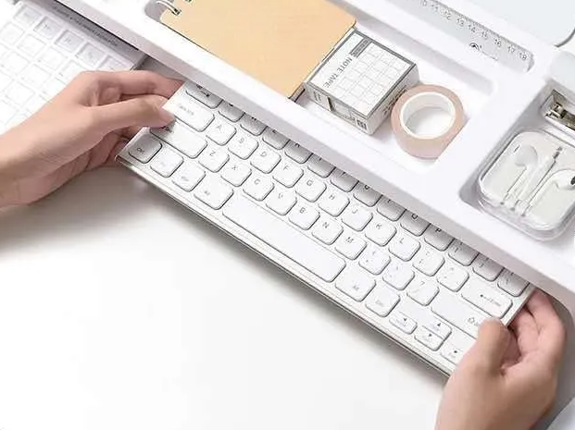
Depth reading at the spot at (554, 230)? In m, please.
1.25
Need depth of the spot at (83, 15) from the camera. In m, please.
1.37
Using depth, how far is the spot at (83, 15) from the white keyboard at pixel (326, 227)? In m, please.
0.24
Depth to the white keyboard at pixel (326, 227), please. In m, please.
1.29
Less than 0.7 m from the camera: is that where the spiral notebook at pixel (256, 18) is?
No.
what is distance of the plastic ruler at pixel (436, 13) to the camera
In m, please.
1.35
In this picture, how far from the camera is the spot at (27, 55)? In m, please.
1.37
